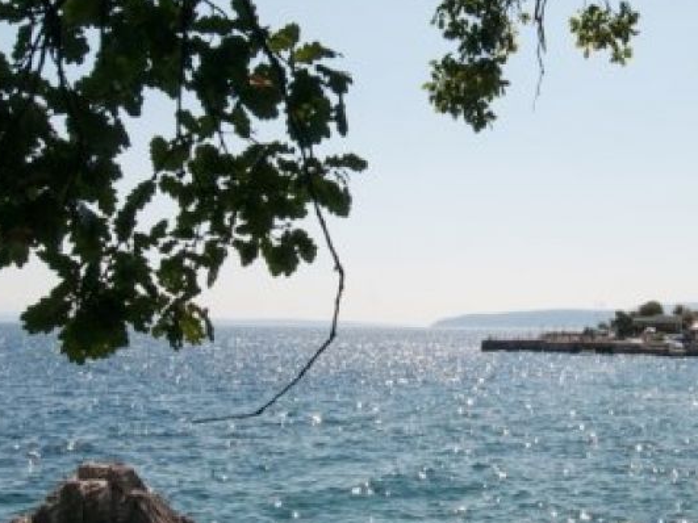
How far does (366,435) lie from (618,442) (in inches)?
421

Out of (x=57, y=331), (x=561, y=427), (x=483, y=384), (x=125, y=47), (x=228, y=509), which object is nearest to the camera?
(x=125, y=47)

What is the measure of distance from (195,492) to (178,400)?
1503 inches

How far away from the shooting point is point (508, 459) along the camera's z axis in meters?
33.9

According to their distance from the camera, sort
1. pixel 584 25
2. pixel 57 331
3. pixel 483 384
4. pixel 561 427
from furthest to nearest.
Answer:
1. pixel 483 384
2. pixel 561 427
3. pixel 584 25
4. pixel 57 331

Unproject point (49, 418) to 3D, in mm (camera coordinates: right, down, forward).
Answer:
(-13714, 7438, 52031)

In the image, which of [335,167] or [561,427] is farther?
[561,427]

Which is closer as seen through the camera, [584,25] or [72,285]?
[72,285]

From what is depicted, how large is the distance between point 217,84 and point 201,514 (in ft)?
75.0

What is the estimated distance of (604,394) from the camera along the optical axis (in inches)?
2456

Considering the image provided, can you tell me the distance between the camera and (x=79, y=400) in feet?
213

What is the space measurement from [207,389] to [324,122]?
76.3 meters

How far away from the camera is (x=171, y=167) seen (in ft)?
11.4

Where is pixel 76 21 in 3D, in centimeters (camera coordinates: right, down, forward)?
(-76, -68, 322)

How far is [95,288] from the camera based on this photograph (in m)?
3.32

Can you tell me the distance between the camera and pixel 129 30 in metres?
2.99

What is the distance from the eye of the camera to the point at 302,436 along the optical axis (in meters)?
42.4

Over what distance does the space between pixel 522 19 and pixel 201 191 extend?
6549 millimetres

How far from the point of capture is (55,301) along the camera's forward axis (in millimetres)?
3301

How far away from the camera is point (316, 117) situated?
10.6ft

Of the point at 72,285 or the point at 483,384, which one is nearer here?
the point at 72,285

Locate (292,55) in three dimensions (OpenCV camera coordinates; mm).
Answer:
(-158, -621, 3288)

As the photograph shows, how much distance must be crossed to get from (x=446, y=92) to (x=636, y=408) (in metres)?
46.5
